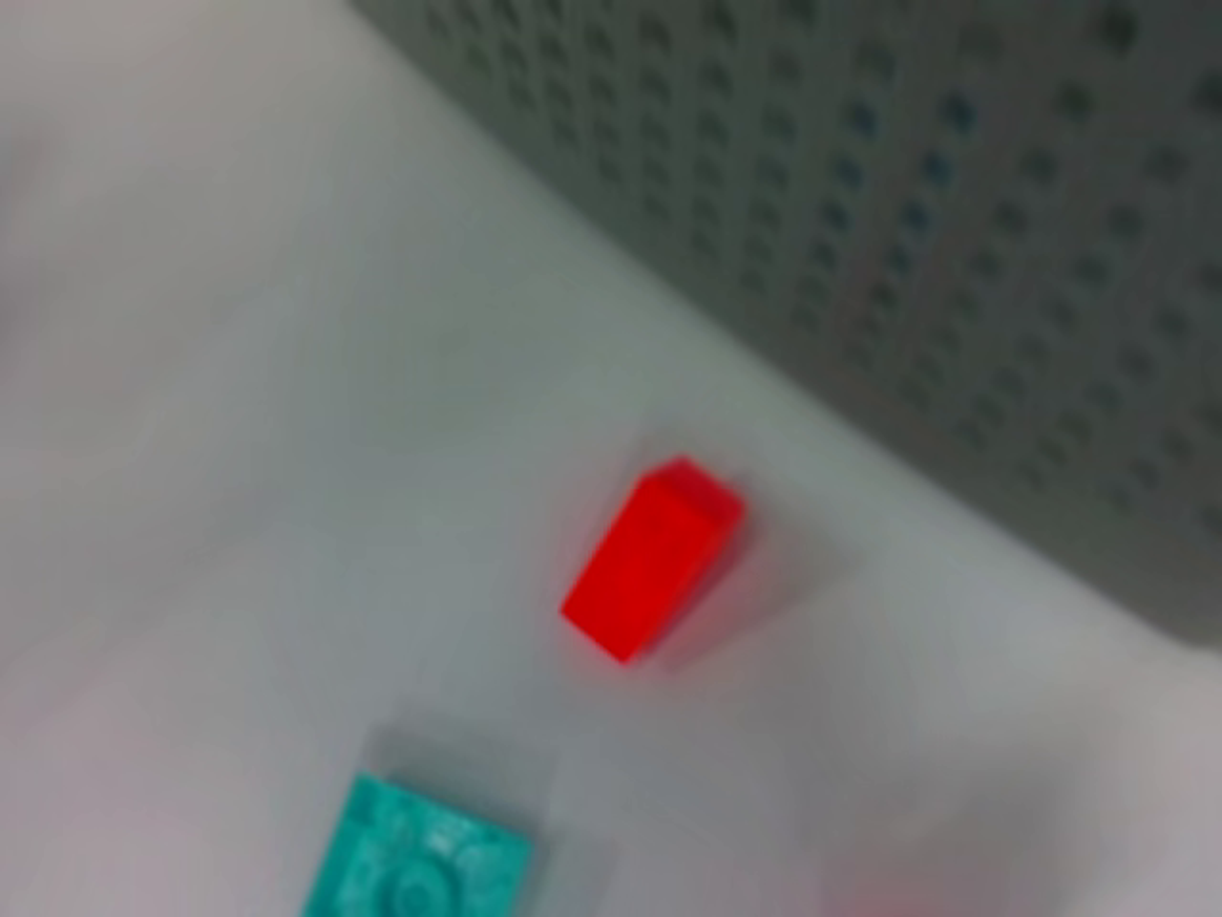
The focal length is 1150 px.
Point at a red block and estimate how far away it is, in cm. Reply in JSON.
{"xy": [653, 558], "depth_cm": 19.8}
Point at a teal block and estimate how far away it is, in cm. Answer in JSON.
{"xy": [417, 862], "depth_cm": 19.5}
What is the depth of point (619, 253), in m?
0.226
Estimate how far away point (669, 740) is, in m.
0.206
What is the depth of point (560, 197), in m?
0.206
